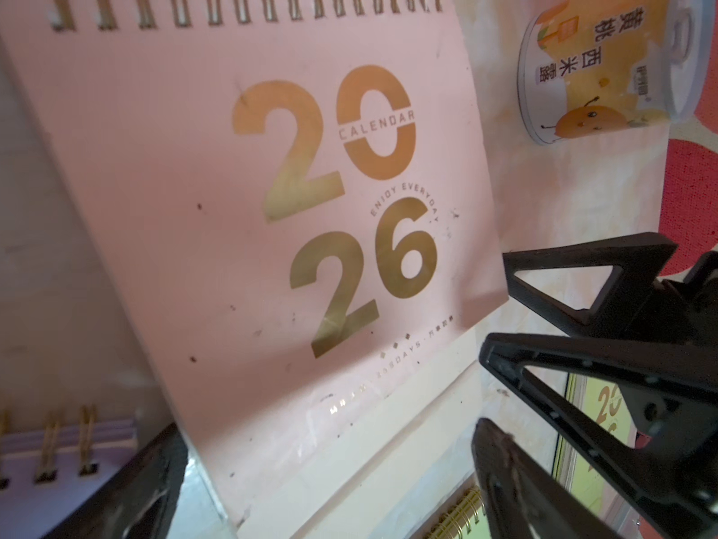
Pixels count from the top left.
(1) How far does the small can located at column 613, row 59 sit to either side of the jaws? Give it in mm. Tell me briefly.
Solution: 139 millimeters to the right, approximately.
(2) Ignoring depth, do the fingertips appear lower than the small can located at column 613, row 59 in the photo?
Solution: Yes.
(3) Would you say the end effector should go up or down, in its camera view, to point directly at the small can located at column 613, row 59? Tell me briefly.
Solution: The answer is up.
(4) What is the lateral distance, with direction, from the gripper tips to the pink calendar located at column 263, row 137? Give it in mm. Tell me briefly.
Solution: Something like 17 millimeters to the left.
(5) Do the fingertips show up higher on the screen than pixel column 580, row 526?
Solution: Yes.
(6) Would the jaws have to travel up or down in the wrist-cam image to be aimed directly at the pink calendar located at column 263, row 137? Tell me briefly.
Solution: In the picture, up.
